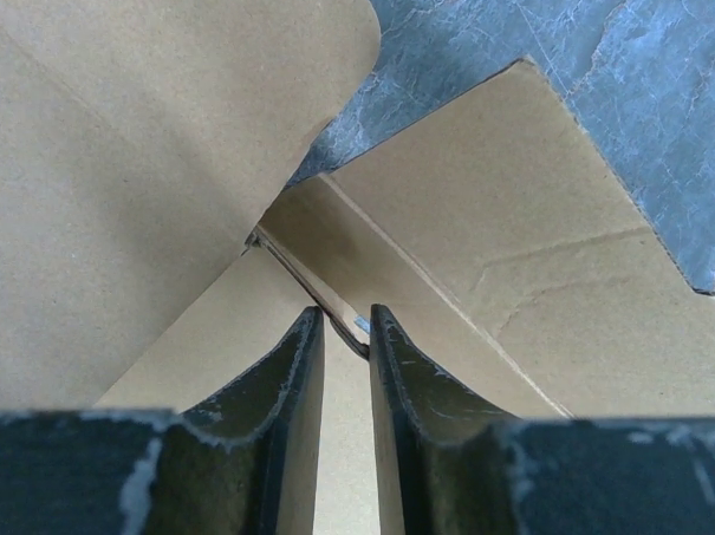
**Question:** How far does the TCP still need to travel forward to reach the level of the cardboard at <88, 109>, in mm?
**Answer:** 53 mm

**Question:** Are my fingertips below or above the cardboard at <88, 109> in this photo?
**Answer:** below

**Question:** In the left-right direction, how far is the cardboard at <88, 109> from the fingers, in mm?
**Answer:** 79 mm left

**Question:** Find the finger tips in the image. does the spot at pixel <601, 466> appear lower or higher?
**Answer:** lower

